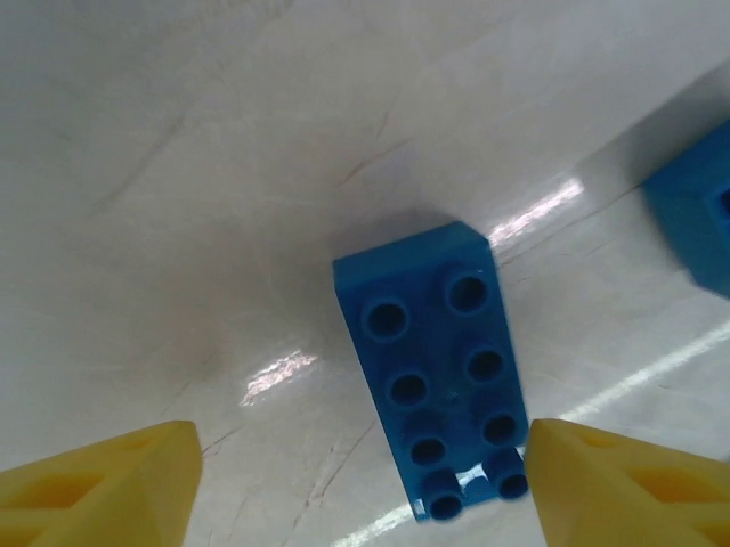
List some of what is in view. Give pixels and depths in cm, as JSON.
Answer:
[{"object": "blue eight-stud brick", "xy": [439, 365], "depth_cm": 9.1}]

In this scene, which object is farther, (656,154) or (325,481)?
(325,481)

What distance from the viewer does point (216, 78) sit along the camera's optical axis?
89 millimetres

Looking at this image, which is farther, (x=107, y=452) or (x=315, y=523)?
(x=315, y=523)

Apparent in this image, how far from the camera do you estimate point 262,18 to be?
0.09 metres

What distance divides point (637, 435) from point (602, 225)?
0.07m

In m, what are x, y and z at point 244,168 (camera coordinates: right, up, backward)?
(-0.024, 0.023, -0.095)

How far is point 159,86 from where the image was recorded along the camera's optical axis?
89 millimetres

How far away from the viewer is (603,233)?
0.349ft

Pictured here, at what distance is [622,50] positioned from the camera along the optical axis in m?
0.09

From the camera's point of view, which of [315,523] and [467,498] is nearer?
[467,498]

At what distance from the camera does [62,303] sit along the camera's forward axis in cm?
10.1

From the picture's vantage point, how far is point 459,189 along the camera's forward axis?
3.96 inches

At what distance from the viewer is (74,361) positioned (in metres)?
0.11

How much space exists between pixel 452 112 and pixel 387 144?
0.01 meters

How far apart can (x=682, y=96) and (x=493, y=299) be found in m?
0.06

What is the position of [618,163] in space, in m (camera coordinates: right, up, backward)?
(0.059, 0.025, -0.101)

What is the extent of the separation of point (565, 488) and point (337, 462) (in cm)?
6.2
